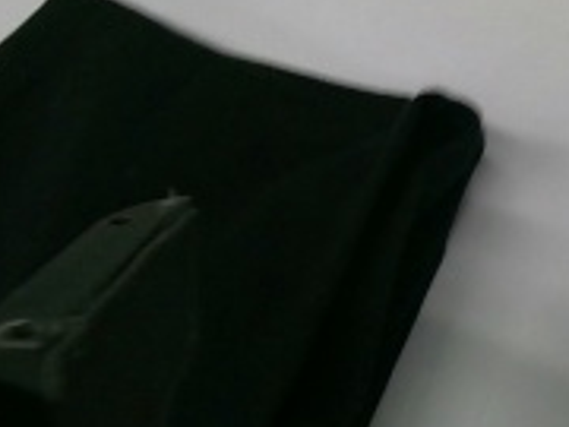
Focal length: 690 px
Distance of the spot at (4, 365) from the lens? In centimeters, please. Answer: 6.7 centimeters
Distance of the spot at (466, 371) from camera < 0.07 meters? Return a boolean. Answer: false
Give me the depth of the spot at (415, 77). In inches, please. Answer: 8.3 inches
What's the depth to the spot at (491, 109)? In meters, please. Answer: 0.194 meters
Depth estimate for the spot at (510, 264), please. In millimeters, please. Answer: 169 millimeters
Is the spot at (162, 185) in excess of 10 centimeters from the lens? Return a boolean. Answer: true
